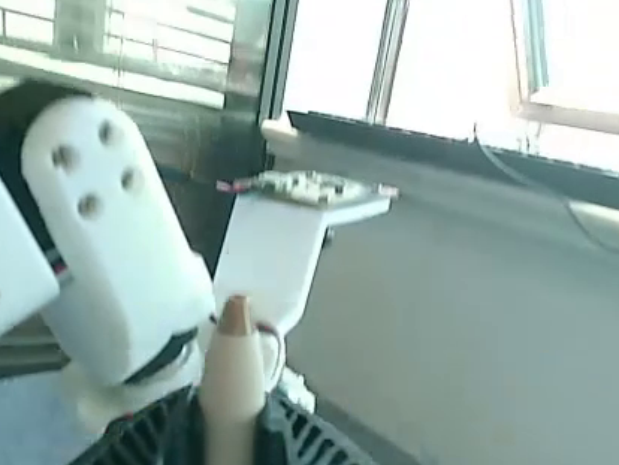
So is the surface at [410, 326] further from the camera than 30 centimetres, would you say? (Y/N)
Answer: Y
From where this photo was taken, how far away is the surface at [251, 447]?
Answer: Roughly 12.1 centimetres.
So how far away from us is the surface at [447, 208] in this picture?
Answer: That's 60.7 centimetres.
